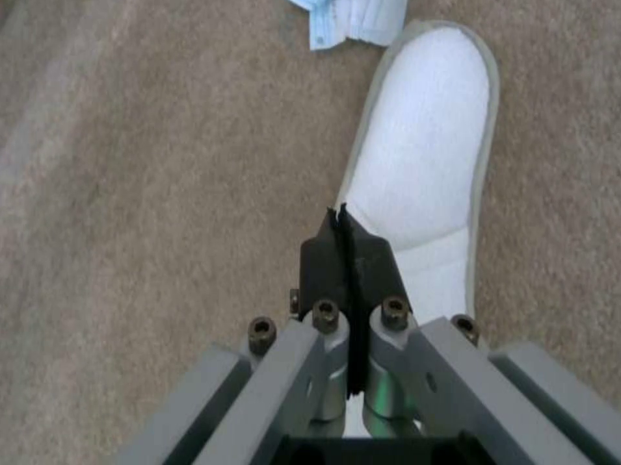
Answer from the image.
Prompt: From the camera, how far is the point at x=505, y=314? Answer in a sentence.
Response: I'd estimate 7.8 inches.

Prompt: I want to know how far the point at x=514, y=230 is from the camera. Tell me briefly.
Response: Roughly 8.1 inches from the viewpoint.

Prompt: Which has the lower depth value, the point at x=132, y=154 or the point at x=176, y=420? Tell me briefly.
Response: The point at x=176, y=420, I think.

